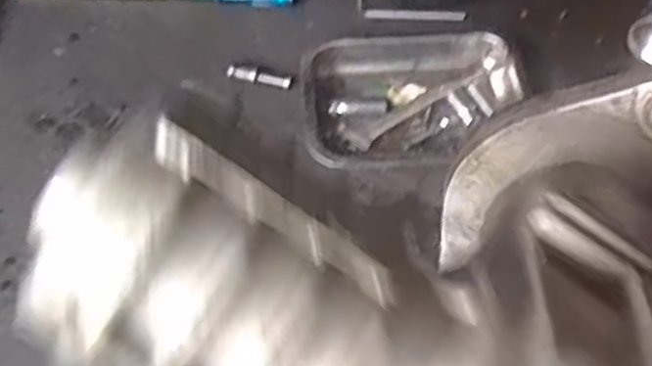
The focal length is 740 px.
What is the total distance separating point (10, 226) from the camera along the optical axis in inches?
31.44

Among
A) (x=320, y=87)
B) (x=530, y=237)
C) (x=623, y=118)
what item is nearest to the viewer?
(x=530, y=237)

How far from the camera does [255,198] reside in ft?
0.312

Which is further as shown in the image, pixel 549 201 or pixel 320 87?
pixel 320 87

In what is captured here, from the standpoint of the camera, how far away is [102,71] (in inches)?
36.01

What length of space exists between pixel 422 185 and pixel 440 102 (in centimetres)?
10.7

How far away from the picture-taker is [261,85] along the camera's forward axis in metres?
0.888

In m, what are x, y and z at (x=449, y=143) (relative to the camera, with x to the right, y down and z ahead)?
(0.141, -0.045, 0.846)

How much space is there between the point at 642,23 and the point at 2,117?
30.08 inches

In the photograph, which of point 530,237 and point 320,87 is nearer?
point 530,237

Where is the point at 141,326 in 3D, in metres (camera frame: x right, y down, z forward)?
(-0.023, 0.018, 0.092)

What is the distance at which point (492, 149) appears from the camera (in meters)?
0.192

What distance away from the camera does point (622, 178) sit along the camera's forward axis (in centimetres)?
18.2

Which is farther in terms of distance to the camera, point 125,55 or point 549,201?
point 125,55

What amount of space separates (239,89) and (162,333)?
814 mm

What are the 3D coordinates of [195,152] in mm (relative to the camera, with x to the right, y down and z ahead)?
(-17, -4, 94)

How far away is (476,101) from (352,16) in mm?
201

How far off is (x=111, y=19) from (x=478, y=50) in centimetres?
47.2

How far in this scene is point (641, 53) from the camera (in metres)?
0.893

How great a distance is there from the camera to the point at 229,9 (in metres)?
0.949

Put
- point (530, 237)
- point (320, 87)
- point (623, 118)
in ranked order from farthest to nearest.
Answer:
point (320, 87), point (623, 118), point (530, 237)

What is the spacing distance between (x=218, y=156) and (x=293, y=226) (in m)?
0.013

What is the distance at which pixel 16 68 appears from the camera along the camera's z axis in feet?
3.008
